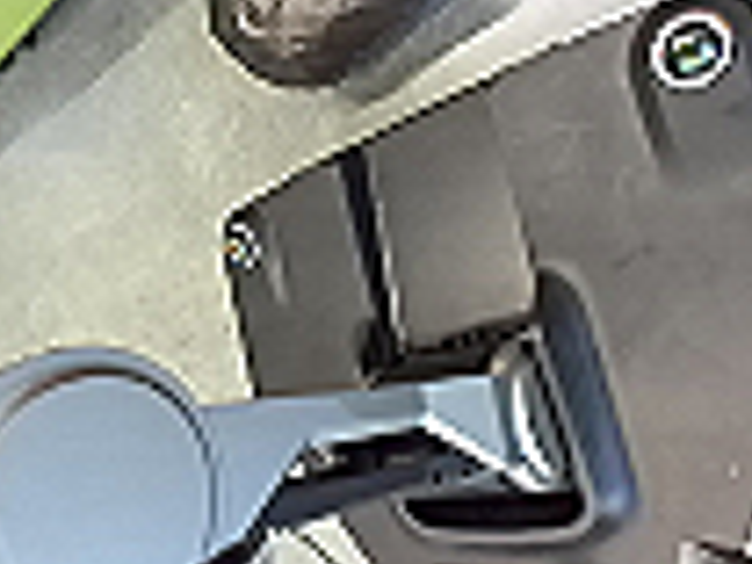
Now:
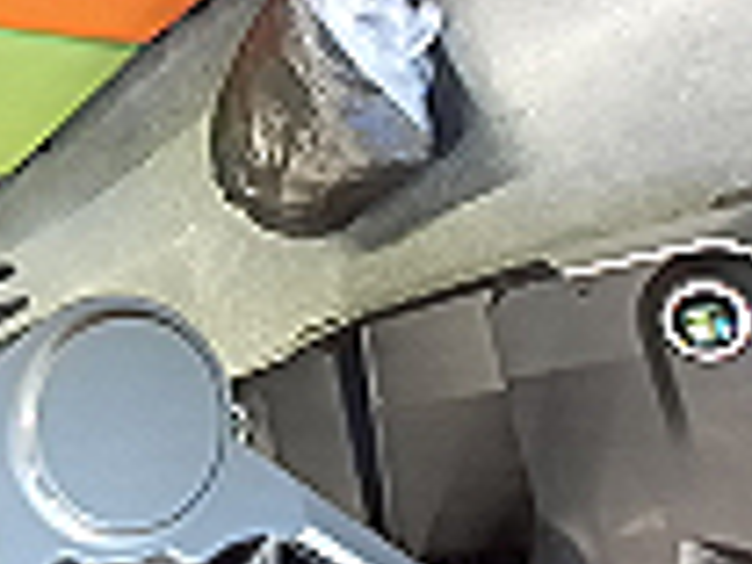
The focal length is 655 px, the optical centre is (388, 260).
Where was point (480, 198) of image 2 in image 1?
[472, 39]
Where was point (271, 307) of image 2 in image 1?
[266, 173]
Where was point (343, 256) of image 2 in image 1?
[337, 115]
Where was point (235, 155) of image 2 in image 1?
out of view
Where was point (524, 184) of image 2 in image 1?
[515, 17]
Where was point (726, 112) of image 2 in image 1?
out of view
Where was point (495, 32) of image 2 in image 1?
out of view
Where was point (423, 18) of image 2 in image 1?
out of view
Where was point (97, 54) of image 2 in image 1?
out of view
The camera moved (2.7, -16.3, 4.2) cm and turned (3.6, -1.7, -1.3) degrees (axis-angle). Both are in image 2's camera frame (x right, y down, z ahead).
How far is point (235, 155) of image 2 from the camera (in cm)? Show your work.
Same point in image 1: out of view, so can't triangulate
Depth ≈ 85.2 cm
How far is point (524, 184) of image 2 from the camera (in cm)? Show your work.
Same point in image 1: (515, 17)
Lens distortion: small
Without the rotation = (515, 17) rotated by (-3.6, 1.7, 1.3) degrees = (537, 65)
Disparity in y = 65 - 184 = -119 px
Pixels from centre = 65 - 260 = -195 px
Depth = (focal length × move down - pixels from centre × move ahead) / disparity = (655 × (-16.3) - (-195) × 4.2) / (-119) = (-10676.5 - (-819)) / (-119) = -9857.5 / (-119) = 82.8 cm
